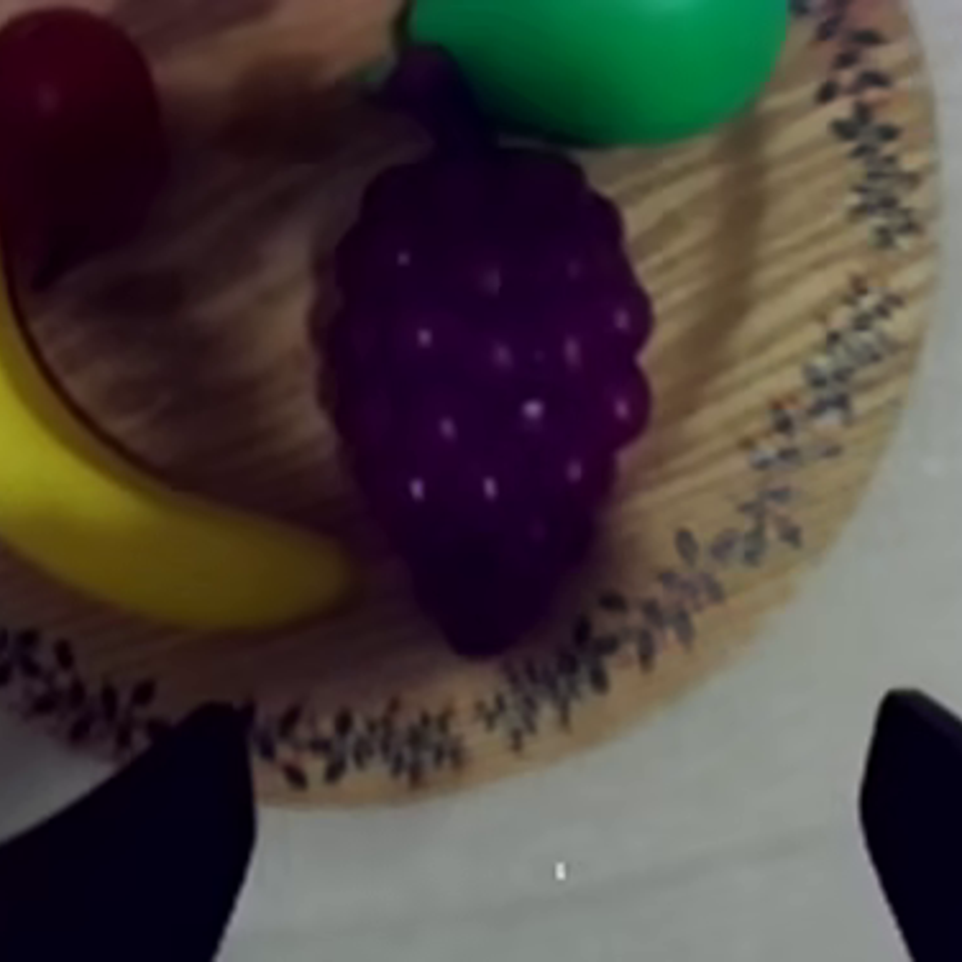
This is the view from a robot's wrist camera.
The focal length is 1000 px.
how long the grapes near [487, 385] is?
Looks like 11 cm.
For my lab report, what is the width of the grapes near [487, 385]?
7 cm or so.
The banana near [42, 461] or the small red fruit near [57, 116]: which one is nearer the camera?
the small red fruit
